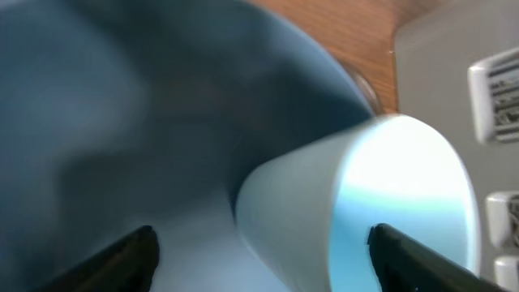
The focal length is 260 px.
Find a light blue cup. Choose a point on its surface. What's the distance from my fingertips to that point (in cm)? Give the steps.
Where the fingertips would meet: at (258, 239), depth ~ 9.5 cm
Light blue cup: at (381, 173), depth ~ 11.8 cm
Forward = object depth - fingertip depth = 11.8 - 9.5 = 2.3 cm
Right of the fingertips ~ 5.5 cm
Down from the fingertips ~ -2.1 cm
Straight-line distance = sqrt(forward**2 + right**2 + down**2) = sqrt(2.3**2 + 5.5**2 + (-2.1)**2) = 6.3 cm
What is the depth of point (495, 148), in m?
0.181
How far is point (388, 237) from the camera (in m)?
0.083
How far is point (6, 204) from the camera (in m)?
0.094
